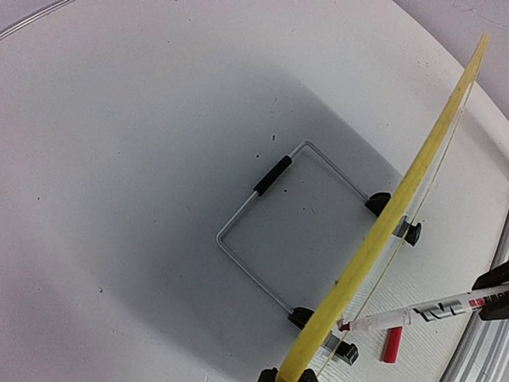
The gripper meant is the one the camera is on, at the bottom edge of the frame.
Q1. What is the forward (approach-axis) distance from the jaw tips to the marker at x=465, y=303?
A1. 1.7 in.

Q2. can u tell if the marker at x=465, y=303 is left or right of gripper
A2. Right.

